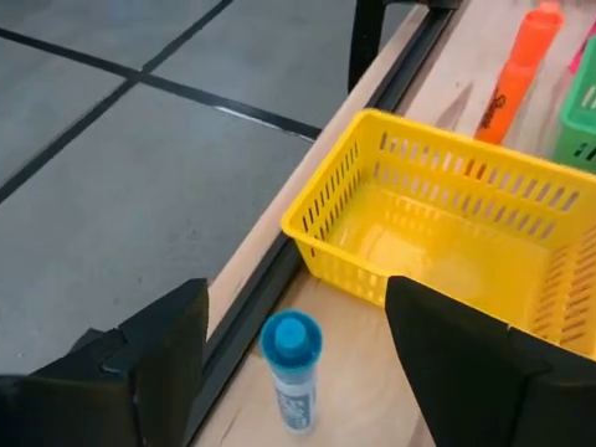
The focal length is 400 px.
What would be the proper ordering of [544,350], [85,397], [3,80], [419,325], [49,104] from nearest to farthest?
[85,397]
[544,350]
[419,325]
[49,104]
[3,80]

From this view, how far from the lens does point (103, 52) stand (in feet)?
6.612

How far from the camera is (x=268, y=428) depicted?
0.683 feet

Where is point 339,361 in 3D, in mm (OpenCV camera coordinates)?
(23, 78, 228)

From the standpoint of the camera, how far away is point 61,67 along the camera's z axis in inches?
77.11

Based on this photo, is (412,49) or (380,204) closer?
(380,204)

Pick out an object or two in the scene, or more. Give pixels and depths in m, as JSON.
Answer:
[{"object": "dark frame rail", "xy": [262, 298], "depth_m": 0.234}, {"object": "yellow bin", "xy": [461, 236], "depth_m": 0.272}, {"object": "blue-capped marker", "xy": [291, 368], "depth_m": 0.116}]

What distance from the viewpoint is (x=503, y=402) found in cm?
6.6

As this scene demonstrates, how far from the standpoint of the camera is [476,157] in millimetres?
251

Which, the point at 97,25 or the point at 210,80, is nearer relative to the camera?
the point at 210,80

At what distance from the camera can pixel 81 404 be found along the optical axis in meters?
0.044

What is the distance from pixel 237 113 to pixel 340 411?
5.236 feet

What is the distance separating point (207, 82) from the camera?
5.970 feet

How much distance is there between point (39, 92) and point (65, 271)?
110.5cm

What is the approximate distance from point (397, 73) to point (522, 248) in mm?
182

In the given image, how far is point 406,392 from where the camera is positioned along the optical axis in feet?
0.717

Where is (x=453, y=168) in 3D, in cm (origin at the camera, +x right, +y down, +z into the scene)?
(9.8, -3.5, 26.3)

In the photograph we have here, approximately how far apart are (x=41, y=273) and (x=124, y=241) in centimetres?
28.6
